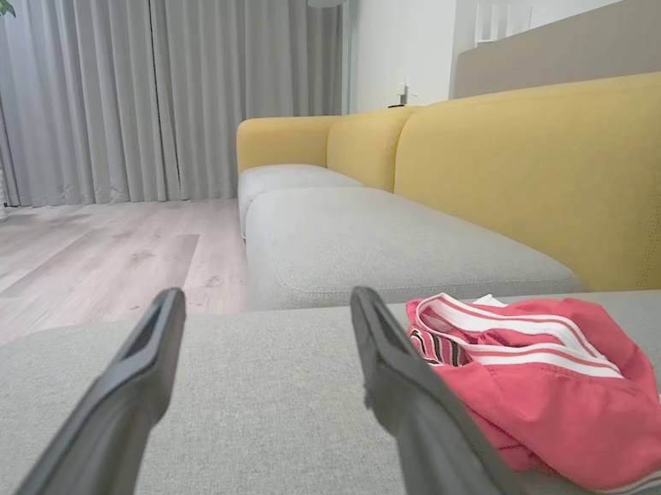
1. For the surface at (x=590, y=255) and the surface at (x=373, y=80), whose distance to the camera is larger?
The surface at (x=373, y=80)
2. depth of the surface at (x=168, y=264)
6.0 ft
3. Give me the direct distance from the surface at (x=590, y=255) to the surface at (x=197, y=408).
2.6 ft
